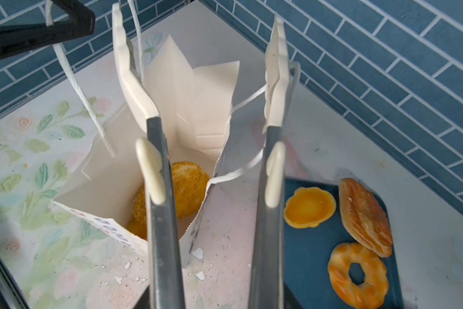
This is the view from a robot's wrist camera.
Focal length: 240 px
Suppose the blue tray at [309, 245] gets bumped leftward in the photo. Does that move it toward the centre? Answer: yes
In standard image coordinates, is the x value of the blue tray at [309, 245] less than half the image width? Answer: no
